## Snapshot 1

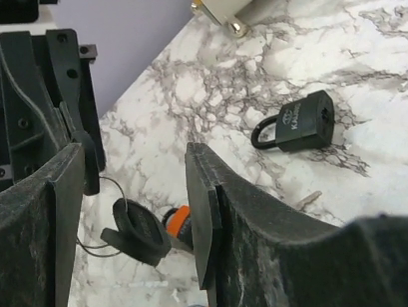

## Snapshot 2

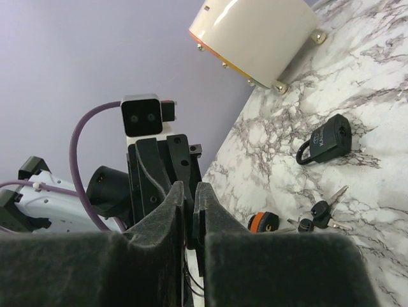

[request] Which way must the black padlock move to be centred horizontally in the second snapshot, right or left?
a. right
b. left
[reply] b
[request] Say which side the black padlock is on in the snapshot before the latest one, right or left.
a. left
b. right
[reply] b
